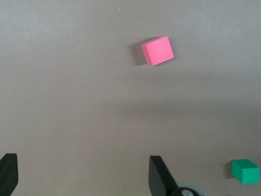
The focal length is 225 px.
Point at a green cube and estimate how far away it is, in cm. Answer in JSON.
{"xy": [246, 172], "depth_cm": 64.3}
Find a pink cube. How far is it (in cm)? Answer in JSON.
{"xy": [157, 51], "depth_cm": 57.1}
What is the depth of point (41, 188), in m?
0.699
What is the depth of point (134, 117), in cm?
66.2
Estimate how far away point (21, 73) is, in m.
0.635
